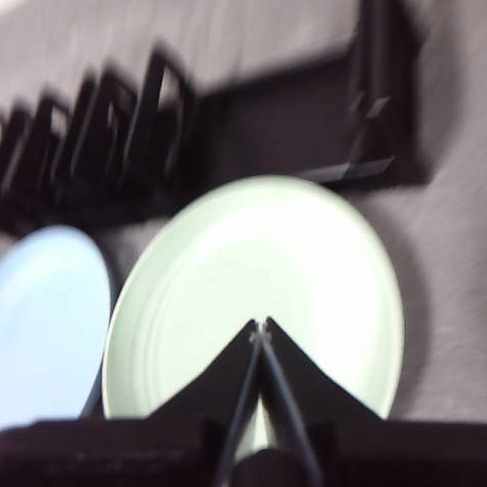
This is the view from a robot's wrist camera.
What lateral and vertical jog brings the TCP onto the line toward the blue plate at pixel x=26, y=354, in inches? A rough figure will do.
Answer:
Left 8in, then down 6in
